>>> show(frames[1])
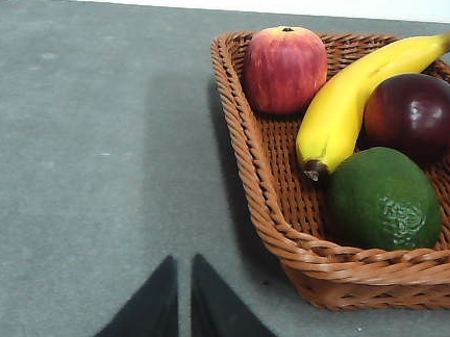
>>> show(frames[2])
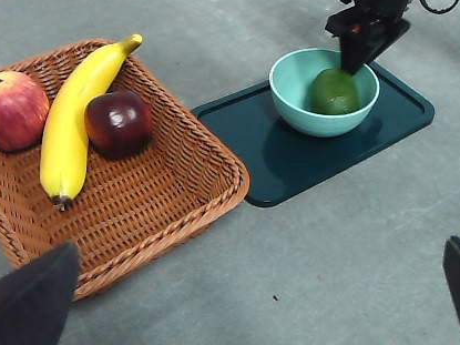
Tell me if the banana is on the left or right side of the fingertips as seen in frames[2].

left

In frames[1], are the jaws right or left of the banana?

left

